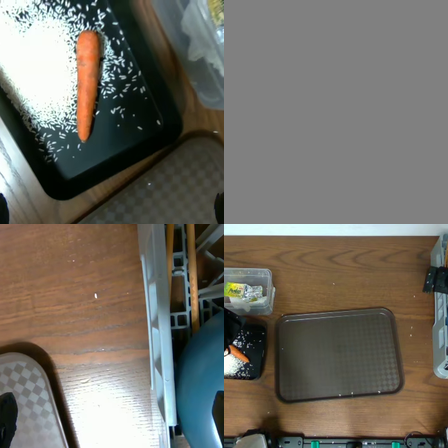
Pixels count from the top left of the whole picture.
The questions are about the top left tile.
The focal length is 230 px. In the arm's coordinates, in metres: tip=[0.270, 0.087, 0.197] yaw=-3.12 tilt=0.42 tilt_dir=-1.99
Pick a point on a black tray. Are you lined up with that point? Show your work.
Black tray: at (115, 159)
Spot straight below the gripper: (80, 138)
Gap right in the picture: about 0.047 m
Gap up in the picture: about -0.030 m
Picture right, in the arm's axes = (cos(yaw), sin(yaw)) = (cos(-3.12), sin(-3.12)) = (-1.000, -0.022)
Picture up, in the arm's axes = (-sin(yaw), cos(yaw)) = (0.022, -1.000)
Move = gap right * picture right + gap up * picture up = 0.047 * (-1.000, -0.022) + (-0.030) * (0.022, -1.000) = (-0.048, 0.029) m
Target = tip + move = (0.270, 0.087) + (-0.048, 0.029) = (0.222, 0.116) m
Distance to move = sqrt((-0.048)^2 + 0.029^2) = 0.056 m
Lined up (within 0.02 m)? 0.056 >= 0.02, so no
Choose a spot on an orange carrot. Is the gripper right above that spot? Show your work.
Orange carrot: at (86, 82)
Spot straight below the gripper: (80, 138)
Gap right in the picture: about 0.005 m
Gap up in the picture: about 0.069 m
Picture right, in the arm's axes = (cos(yaw), sin(yaw)) = (cos(-3.12), sin(-3.12)) = (-1.000, -0.022)
Picture up, in the arm's axes = (-sin(yaw), cos(yaw)) = (0.022, -1.000)
Move = gap right * picture right + gap up * picture up = 0.005 * (-1.000, -0.022) + 0.069 * (0.022, -1.000) = (-0.003, -0.069) m
Target = tip + move = (0.270, 0.087) + (-0.003, -0.069) = (0.267, 0.018) m
Distance to move = sqrt((-0.003)^2 + (-0.069)^2) = 0.069 m
Lined up (within 0.02 m)? 0.069 >= 0.02, so no
